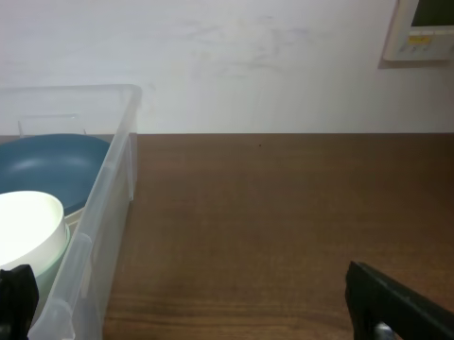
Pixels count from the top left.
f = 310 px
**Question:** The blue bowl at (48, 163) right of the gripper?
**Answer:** nope

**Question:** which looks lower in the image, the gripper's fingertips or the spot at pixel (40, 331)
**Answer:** the spot at pixel (40, 331)

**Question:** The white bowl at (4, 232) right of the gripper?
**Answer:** nope

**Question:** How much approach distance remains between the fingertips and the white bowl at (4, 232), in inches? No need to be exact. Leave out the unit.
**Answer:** 4

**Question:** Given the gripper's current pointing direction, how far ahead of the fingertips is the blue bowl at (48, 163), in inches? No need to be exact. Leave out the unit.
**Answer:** 13

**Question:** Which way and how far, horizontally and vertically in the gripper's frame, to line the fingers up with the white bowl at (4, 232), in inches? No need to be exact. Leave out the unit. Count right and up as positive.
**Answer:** (-5, -2)

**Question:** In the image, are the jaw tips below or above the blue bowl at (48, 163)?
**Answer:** below

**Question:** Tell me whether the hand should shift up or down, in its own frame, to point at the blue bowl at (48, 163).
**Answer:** down

